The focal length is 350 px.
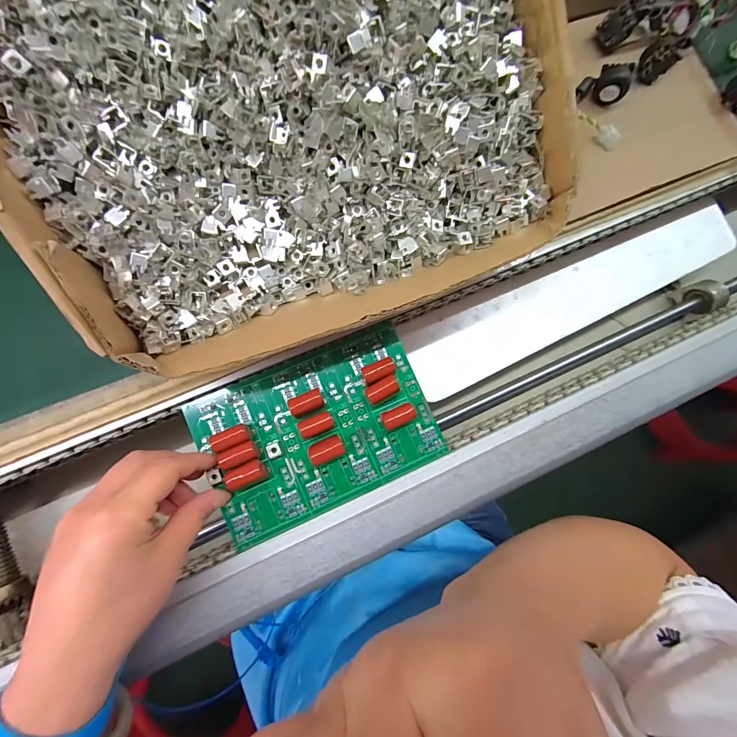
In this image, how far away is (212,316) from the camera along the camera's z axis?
252 millimetres

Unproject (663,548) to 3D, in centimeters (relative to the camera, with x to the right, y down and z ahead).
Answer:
(21.5, 13.1, 25.2)

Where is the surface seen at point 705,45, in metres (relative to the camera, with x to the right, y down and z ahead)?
(0.359, -0.344, 0.368)

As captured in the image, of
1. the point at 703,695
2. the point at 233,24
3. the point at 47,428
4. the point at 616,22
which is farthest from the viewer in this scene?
the point at 616,22

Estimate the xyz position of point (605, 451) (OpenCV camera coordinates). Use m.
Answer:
(0.908, 0.320, 1.326)

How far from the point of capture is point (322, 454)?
26.0 cm

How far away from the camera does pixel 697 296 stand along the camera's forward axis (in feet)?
1.376

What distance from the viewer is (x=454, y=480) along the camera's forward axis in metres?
0.276

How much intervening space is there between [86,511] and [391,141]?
0.995 feet

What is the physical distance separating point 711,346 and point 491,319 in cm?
19.3

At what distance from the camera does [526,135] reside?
0.858 feet

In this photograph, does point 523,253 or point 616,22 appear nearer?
point 523,253

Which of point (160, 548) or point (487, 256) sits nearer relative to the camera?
point (160, 548)

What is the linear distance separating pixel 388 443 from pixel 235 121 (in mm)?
258

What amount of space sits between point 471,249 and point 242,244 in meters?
0.175

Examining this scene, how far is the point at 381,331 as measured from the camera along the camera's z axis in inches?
11.68

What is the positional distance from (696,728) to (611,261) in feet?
1.239

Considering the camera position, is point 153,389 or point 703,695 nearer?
point 703,695

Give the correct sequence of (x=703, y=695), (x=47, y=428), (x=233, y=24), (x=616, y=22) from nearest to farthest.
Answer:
(x=703, y=695) < (x=233, y=24) < (x=47, y=428) < (x=616, y=22)

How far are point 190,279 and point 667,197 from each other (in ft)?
1.454

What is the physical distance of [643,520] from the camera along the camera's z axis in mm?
1244

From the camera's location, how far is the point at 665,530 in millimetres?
1192

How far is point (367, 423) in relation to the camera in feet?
0.943
